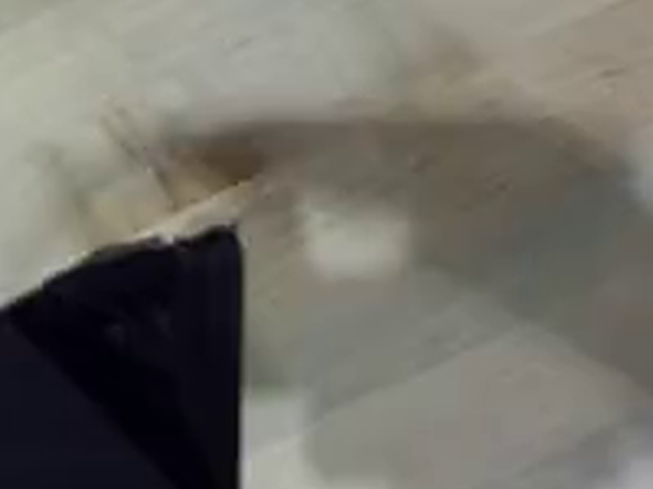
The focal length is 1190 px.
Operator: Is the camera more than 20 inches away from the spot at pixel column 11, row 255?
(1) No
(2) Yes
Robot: (1) No
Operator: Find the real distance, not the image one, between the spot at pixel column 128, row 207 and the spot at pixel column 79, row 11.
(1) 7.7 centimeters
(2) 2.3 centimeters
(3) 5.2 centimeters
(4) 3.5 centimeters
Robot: (1) 7.7 centimeters
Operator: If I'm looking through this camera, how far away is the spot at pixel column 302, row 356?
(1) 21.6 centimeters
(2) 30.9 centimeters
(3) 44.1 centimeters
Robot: (3) 44.1 centimeters
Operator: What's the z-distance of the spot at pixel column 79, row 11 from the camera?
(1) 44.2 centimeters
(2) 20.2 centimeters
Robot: (1) 44.2 centimeters
